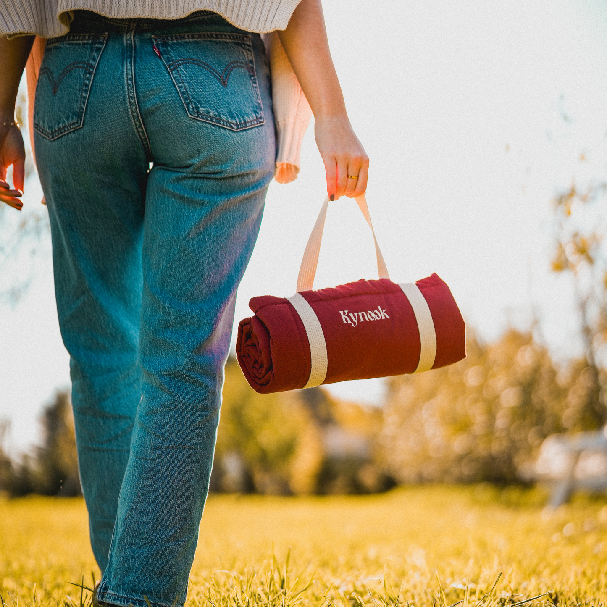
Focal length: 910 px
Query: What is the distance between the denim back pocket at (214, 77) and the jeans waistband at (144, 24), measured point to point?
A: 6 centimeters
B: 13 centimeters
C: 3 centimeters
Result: B
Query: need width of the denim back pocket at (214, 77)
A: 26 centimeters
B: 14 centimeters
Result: B
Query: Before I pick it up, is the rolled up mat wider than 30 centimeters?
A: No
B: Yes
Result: B
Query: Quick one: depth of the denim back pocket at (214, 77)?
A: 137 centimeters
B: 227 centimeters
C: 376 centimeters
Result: A
